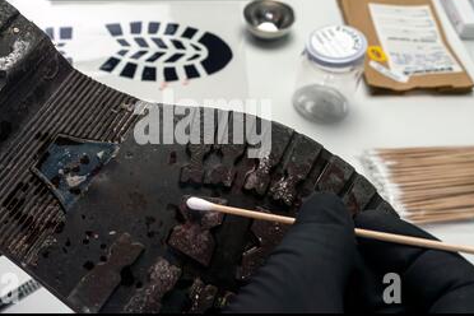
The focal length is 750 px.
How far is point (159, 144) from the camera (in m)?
0.649
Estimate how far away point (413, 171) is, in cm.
75.0
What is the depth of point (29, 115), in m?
0.652
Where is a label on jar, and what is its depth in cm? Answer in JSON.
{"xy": [338, 43], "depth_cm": 76.3}
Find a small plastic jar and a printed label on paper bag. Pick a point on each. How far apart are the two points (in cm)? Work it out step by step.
Small plastic jar: at (329, 73), depth ≈ 79.0 cm
Printed label on paper bag: at (412, 40), depth ≈ 86.7 cm
Offset in the image plane ≈ 11.8 cm
Depth offset = 86.7 - 79.0 = 7.7 cm
Straight-line distance = √(offset in the image plane² + depth offset²) = √(11.8² + 7.7²) = 14.1 cm
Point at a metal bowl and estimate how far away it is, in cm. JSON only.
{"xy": [269, 18], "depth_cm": 88.1}
